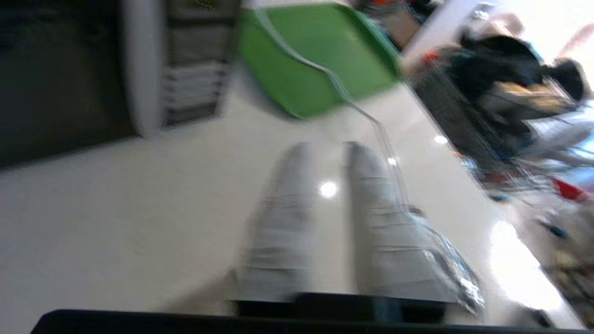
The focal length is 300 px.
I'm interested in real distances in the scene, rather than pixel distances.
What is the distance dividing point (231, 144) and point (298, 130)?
12.9cm

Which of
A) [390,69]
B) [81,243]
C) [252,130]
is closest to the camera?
[81,243]

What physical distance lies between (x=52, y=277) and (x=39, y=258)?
2.7cm

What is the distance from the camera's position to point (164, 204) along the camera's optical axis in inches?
16.17

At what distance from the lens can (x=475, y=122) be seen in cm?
96.0

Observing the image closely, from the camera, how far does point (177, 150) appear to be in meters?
0.450

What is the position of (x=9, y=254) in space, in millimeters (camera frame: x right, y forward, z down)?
(-324, 328, 95)

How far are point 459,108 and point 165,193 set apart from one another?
3.045ft

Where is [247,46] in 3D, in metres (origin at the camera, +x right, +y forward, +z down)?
(-0.104, 0.570, -0.234)

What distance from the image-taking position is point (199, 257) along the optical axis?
0.399 m

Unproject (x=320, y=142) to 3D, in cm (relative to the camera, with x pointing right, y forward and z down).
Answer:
(3.6, 55.6, -5.0)

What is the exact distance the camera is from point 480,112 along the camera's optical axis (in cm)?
95.2

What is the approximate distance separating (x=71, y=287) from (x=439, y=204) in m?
0.608

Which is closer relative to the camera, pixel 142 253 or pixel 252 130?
pixel 142 253

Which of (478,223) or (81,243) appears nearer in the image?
(81,243)

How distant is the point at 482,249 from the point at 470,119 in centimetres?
52.0

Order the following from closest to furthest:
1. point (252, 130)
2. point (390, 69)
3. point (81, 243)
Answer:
point (81, 243) < point (252, 130) < point (390, 69)

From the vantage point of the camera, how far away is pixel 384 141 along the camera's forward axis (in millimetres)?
619

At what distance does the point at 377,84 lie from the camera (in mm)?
674

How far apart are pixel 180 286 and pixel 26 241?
0.585 ft

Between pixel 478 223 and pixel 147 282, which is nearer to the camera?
pixel 147 282

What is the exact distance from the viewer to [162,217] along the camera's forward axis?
403 mm

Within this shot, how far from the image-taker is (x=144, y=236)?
0.385 metres
